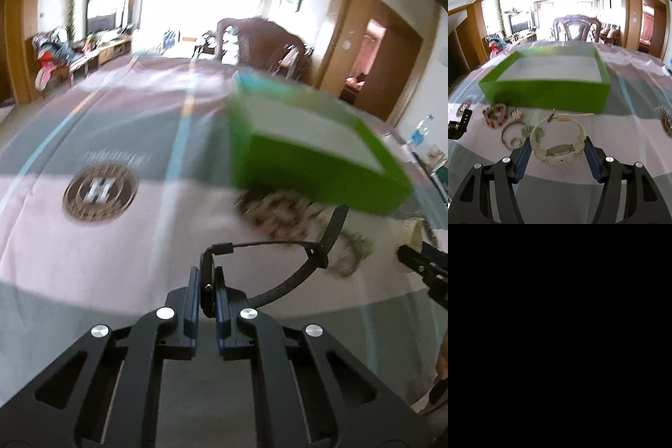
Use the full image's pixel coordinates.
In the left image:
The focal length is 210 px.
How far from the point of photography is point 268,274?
178mm

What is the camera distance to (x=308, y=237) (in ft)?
0.696

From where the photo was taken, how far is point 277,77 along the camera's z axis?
610mm

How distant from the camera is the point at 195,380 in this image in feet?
0.385

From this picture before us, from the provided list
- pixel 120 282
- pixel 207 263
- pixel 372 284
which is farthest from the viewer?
pixel 372 284

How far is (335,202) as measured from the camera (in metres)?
0.245

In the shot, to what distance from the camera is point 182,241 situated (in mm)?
177

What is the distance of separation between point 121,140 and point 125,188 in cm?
9.0

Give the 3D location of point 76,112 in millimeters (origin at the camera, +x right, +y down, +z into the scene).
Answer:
(-250, -193, 261)

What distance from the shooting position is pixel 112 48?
7.924ft

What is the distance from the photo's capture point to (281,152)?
0.182 metres

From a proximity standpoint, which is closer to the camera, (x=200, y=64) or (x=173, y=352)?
(x=173, y=352)

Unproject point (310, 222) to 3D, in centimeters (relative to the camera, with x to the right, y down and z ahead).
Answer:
(9.7, -0.2, 22.6)

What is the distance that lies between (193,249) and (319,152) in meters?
0.147

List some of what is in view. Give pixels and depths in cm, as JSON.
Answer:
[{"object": "black watch", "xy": [277, 272], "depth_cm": 18.1}]

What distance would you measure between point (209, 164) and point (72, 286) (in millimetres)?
191

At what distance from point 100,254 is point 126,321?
60 mm

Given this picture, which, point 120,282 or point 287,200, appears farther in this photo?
point 287,200
